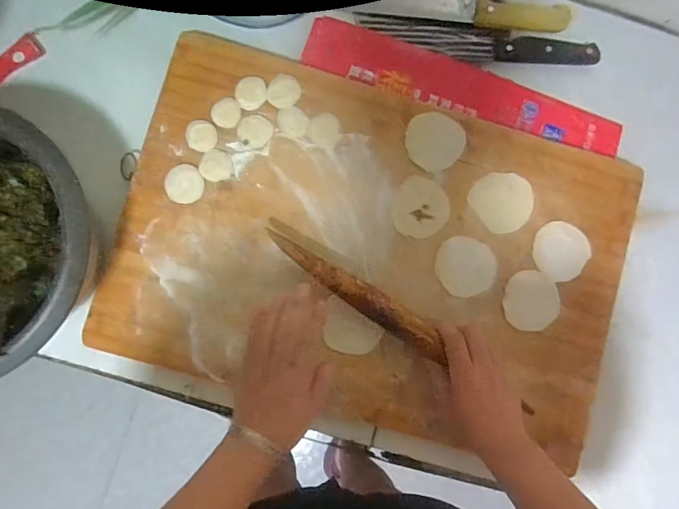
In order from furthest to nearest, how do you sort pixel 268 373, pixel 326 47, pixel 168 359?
pixel 326 47, pixel 168 359, pixel 268 373

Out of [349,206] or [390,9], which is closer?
[349,206]

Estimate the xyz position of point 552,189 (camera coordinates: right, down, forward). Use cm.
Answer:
(25.0, -7.6, 52.4)

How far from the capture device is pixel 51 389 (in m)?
1.12

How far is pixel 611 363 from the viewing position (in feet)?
1.82

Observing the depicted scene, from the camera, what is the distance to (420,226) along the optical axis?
511 millimetres

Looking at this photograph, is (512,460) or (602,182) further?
(602,182)

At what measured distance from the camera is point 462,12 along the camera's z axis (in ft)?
1.79

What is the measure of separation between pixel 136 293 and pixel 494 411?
1.272 feet

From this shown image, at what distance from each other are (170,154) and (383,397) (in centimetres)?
35.9

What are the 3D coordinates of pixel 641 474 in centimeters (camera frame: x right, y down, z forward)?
(36.4, 26.5, 53.5)

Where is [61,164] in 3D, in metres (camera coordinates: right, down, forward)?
(-0.251, -0.082, 0.403)

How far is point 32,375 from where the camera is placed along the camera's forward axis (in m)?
1.10

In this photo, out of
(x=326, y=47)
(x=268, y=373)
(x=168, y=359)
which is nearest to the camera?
(x=268, y=373)

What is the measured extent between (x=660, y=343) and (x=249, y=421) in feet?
1.67

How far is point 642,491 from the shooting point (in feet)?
1.74

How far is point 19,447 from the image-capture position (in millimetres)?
1183

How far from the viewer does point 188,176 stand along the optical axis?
48.6 centimetres

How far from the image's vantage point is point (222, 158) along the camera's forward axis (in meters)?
0.50

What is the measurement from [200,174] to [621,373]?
562 mm

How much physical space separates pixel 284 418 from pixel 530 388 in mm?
287

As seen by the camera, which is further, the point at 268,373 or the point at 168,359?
the point at 168,359

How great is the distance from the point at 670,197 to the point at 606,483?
36.3cm
